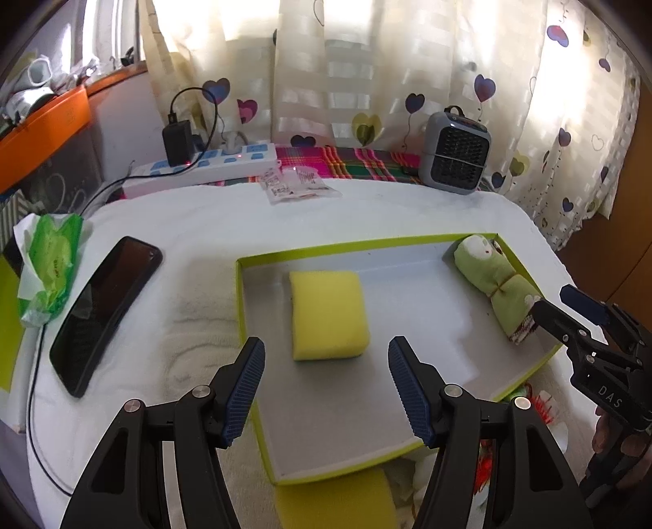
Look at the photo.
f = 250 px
Suppose a robot drags the green towel seen at (481, 259) a little to the left. Relative to the image, is that away from the centre or toward the centre? Format: JSON
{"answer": "toward the centre"}
Would a person facing the camera see the black phone seen at (118, 280) to the left of the grey heater seen at (456, 145)? Format: JSON
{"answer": "no"}
Would pushing the yellow sponge seen at (329, 316) toward the black phone seen at (118, 280) send it rightward in this image? Format: JSON
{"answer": "no"}
From the camera's view, which side of the grey heater seen at (456, 145) should you push, right or left, to slide it toward the yellow sponge seen at (329, 316)? Format: JSON
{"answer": "right"}
